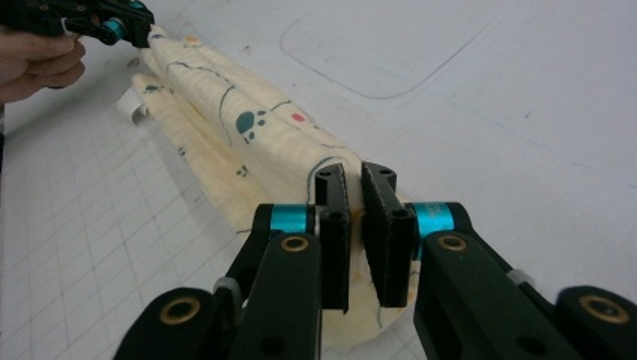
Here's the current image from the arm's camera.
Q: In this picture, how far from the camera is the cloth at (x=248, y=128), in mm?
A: That's 167mm.
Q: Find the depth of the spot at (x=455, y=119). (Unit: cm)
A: Looks like 17.3cm.
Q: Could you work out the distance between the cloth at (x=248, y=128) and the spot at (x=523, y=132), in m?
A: I get 0.135m.
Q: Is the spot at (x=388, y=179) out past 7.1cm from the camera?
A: Yes
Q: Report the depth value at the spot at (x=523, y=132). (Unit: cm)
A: Close to 15.6cm.
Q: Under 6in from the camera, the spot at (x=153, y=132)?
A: No
